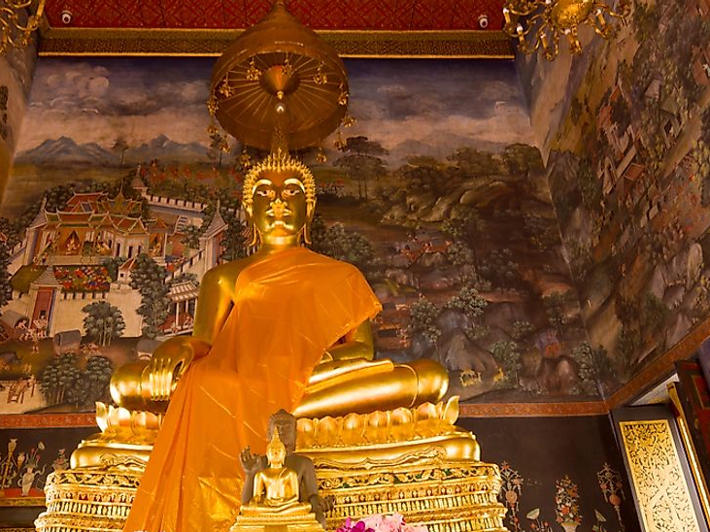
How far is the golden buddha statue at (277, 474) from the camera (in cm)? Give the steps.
Endpoints: (277, 432), (277, 507)
Actual size: about 30.6 cm
Size in the image = 507 - 432 = 75 px
Focal length: about 670 px
Depth = focal length * actual size / size in the image = 670 * 30.6 / 75 = 273.4 cm
